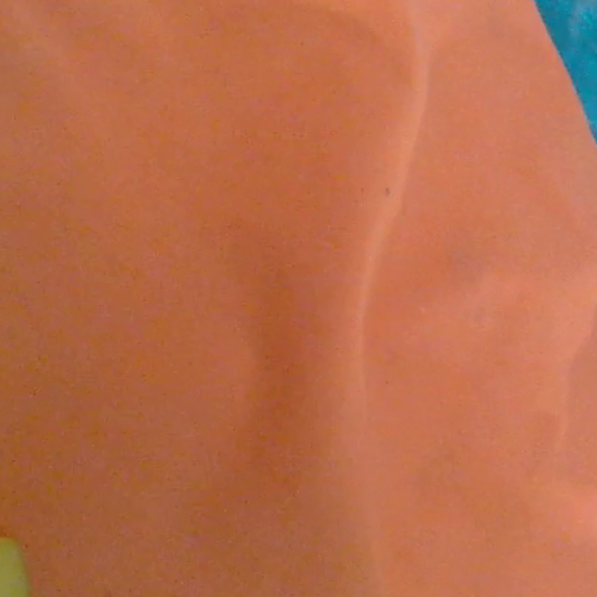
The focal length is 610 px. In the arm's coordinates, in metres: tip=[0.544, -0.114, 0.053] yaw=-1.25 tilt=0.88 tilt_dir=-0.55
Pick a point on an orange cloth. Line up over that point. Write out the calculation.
Orange cloth: at (247, 294)
Where the gripper would land: (200, 513)
Gap right in the image ≈ 0.012 m
Gap up in the image ≈ 0.045 m
Image right, in the arm's axes = (cos(yaw), sin(yaw)) = (cos(-1.25), sin(-1.25)) = (0.315, -0.949)
Image up, in the arm's axes = (-sin(yaw), cos(yaw)) = (0.949, 0.315)
Move = gap right × image right + gap up × image up = 0.012 × (0.315, -0.949) + 0.045 × (0.949, 0.315) = (0.046, 0.003) m
New position = tip + move = (0.544, -0.114) + (0.046, 0.003) = (0.590, -0.111) m
Length of the move = √(0.046² + 0.003²) = 0.046 m
Already lined up (within 0.02 m)? 0.046 ≥ 0.02, so no
